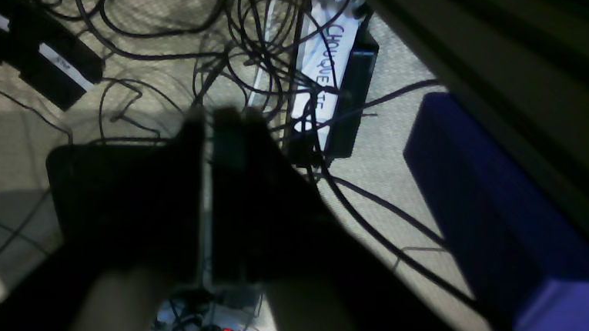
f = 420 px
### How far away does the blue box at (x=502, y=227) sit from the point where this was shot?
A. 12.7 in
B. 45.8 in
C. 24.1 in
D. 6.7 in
D.

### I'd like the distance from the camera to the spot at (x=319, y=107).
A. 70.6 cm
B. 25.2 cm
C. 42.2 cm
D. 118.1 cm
A.

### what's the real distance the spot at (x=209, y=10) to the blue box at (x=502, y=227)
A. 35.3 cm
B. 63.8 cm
B.

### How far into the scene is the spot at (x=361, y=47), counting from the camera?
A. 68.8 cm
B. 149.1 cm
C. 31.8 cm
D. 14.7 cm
A.

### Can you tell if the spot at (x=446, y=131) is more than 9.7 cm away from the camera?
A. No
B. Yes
B.

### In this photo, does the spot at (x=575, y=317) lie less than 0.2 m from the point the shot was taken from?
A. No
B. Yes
B.

